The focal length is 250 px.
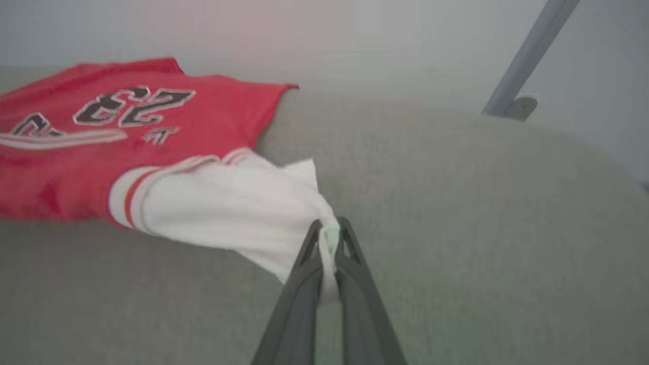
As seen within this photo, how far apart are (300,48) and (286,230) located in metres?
0.32

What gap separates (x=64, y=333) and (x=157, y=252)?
77 millimetres

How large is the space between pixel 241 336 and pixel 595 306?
25.8 cm

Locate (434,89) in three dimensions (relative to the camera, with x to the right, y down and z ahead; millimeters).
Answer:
(175, -146, 392)

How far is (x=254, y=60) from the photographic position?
0.39 meters

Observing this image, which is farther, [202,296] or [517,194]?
[517,194]

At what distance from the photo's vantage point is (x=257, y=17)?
33.4cm

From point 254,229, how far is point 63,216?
0.17 metres

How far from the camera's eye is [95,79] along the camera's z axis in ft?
1.00

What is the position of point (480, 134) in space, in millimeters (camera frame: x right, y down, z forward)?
(170, -52, 267)

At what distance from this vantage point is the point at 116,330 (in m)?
0.16

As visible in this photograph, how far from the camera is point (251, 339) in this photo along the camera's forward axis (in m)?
0.16

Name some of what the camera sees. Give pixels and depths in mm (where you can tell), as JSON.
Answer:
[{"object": "garment", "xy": [101, 147]}, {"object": "grey metal pole", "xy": [528, 51], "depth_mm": 349}]

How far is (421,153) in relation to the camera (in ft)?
0.81

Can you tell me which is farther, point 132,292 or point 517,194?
point 517,194

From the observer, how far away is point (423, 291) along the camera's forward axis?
174 millimetres

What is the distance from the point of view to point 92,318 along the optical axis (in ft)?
0.54

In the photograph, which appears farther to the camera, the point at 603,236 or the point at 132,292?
the point at 603,236
